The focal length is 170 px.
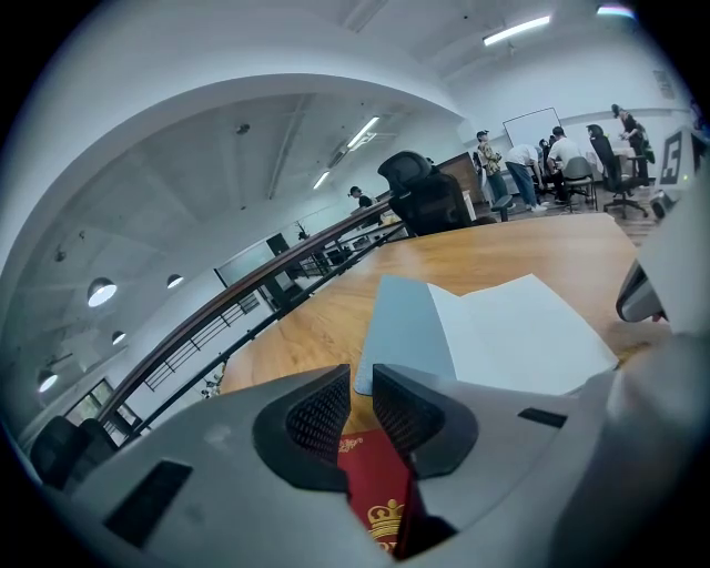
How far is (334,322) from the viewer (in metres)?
0.450

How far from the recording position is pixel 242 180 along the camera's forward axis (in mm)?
3346

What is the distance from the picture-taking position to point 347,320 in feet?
1.393

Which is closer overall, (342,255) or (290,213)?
(342,255)

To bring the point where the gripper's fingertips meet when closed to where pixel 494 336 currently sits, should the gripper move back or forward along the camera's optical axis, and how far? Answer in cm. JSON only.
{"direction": "forward", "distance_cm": 6.8}

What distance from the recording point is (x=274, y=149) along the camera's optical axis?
293.7 centimetres

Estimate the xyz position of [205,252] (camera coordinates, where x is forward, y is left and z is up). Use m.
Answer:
(3.871, 4.454, 0.868)

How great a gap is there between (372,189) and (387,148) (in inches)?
52.69

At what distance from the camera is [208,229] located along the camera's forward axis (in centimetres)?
373.7

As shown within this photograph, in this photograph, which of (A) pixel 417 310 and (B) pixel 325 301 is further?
(B) pixel 325 301

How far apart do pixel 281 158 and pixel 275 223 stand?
7.412 ft

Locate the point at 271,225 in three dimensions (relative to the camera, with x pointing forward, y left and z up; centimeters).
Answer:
(501.8, 286.7, 185.9)

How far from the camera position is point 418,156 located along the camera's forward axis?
2.152 ft

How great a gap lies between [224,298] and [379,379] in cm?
80.9

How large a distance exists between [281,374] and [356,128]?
510.6 cm

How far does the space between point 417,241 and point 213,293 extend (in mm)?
5973

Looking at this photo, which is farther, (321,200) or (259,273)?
(321,200)

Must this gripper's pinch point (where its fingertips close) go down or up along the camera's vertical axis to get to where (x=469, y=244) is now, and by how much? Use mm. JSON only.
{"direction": "up", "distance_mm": 169}

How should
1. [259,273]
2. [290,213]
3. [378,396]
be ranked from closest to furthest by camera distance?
1. [378,396]
2. [259,273]
3. [290,213]

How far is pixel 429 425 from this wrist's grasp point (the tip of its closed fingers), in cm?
5.9

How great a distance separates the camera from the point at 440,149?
3.269 metres

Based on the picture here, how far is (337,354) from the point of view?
1.059 feet

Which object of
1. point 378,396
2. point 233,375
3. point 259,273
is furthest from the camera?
point 259,273

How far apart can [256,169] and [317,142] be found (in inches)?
64.93

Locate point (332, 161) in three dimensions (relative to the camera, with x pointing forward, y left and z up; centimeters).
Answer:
(433.5, 77.4, 359.6)

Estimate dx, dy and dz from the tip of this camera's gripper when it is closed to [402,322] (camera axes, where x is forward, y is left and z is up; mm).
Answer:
(53, -36, 13)

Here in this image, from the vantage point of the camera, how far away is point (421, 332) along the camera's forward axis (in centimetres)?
15.7
